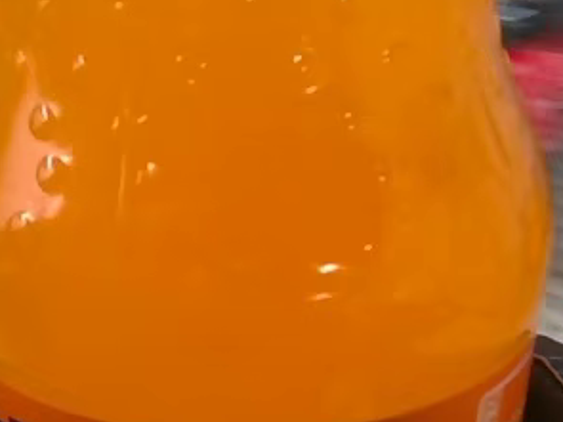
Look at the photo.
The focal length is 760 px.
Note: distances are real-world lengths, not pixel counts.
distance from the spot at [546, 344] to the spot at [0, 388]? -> About 0.055 metres
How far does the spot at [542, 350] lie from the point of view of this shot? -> About 0.081 metres
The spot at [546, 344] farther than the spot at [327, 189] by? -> About 0.023 metres
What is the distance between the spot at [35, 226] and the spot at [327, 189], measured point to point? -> About 0.023 metres
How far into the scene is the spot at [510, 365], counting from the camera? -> About 0.066 metres
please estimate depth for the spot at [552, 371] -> About 0.078 metres
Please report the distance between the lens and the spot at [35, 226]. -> About 0.058 metres
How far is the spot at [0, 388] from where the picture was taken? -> About 0.060 metres
